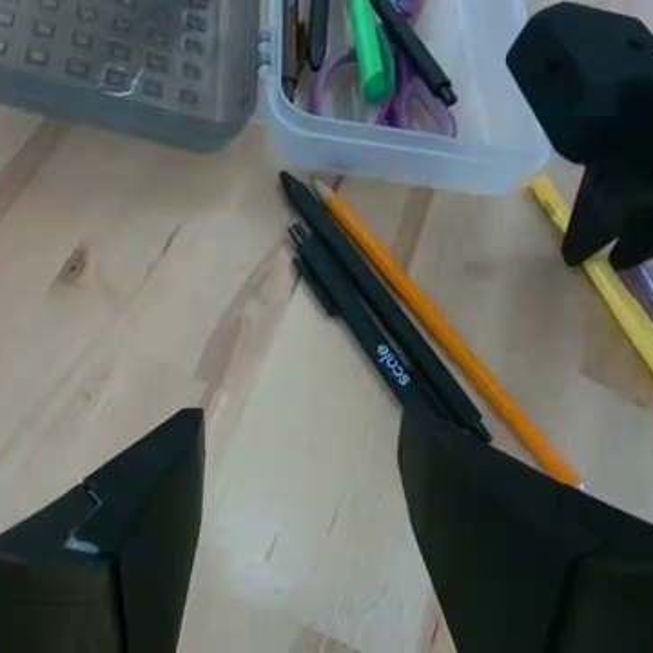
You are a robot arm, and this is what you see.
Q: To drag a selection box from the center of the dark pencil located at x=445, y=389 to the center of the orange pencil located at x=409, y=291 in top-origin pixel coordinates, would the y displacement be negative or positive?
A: Negative.
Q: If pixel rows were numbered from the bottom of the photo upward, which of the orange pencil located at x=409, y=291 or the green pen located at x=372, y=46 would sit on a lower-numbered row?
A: The orange pencil.
